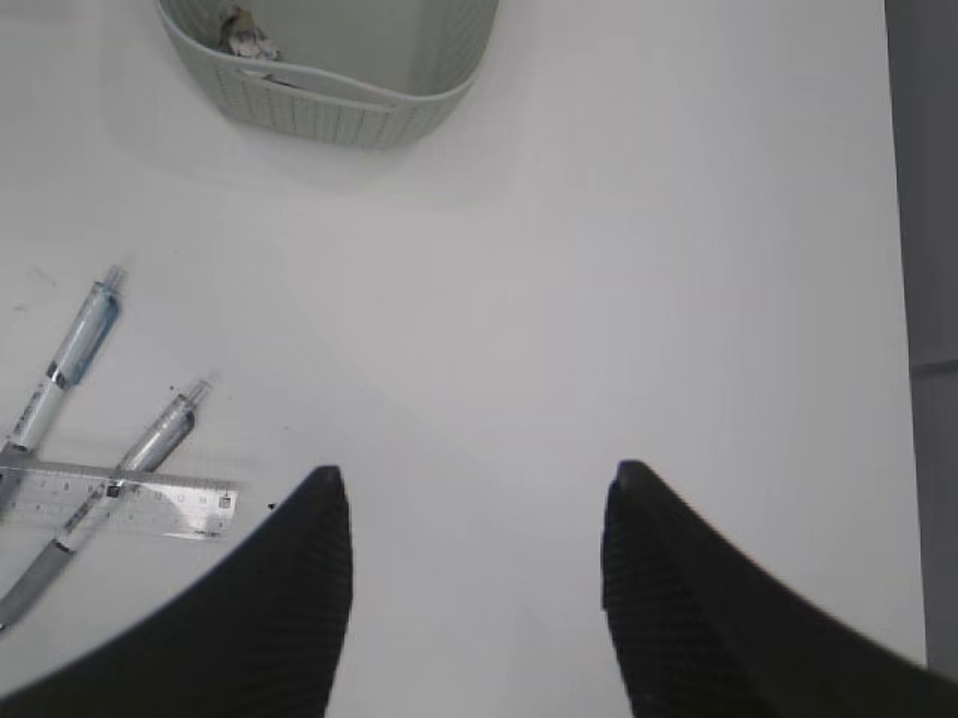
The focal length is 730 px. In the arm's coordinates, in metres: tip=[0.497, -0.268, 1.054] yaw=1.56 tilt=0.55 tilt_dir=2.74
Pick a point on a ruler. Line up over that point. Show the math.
Ruler: pixel (157, 504)
Going straight down, the gripper lands at: (347, 417)
Gap right in the image ≈ -0.090 m
Gap up in the image ≈ -0.039 m
Image right, in the arm's axes = (cos(yaw), sin(yaw)) = (cos(1.56), sin(1.56)) = (0.011, 1.000)
Image up, in the arm's axes = (-sin(yaw), cos(yaw)) = (-1.000, 0.011)
Move = gap right × image right + gap up × image up = -0.090 × (0.011, 1.000) + (-0.039) × (-1.000, 0.011) = (0.038, -0.090) m
Goal = tip + move = (0.497, -0.268) + (0.038, -0.090) = (0.535, -0.358) m
Distance to move = √(0.038² + (-0.090)²) = 0.098 m
Lined up before moving (within 0.02 m)? 0.098 ≥ 0.02, so no
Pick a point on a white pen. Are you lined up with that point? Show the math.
White pen: pixel (174, 425)
Going straight down, the gripper lands at: (347, 417)
Gap right in the image ≈ -0.084 m
Gap up in the image ≈ -0.002 m
Image right, in the arm's axes = (cos(yaw), sin(yaw)) = (cos(1.56), sin(1.56)) = (0.011, 1.000)
Image up, in the arm's axes = (-sin(yaw), cos(yaw)) = (-1.000, 0.011)
Move = gap right × image right + gap up × image up = -0.084 × (0.011, 1.000) + (-0.002) × (-1.000, 0.011) = (0.001, -0.084) m
Goal = tip + move = (0.497, -0.268) + (0.001, -0.084) = (0.498, -0.352) m
Distance to move = √(0.001² + (-0.084)²) = 0.084 m
Lined up (within 0.02 m)? 0.084 ≥ 0.02, so no
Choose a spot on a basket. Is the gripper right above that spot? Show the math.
Basket: pixel (357, 100)
Going straight down, the gripper lands at: (347, 417)
Gap right in the image ≈ -0.002 m
Gap up in the image ≈ 0.147 m
Image right, in the arm's axes = (cos(yaw), sin(yaw)) = (cos(1.56), sin(1.56)) = (0.011, 1.000)
Image up, in the arm's axes = (-sin(yaw), cos(yaw)) = (-1.000, 0.011)
Move = gap right × image right + gap up × image up = -0.002 × (0.011, 1.000) + 0.147 × (-1.000, 0.011) = (-0.147, 0.000) m
Goal = tip + move = (0.497, -0.268) + (-0.147, 0.000) = (0.350, -0.268) m
Distance to move = √((-0.147)² + 0.000²) = 0.147 m
Lined up (within 0.02 m)? 0.147 ≥ 0.02, so no
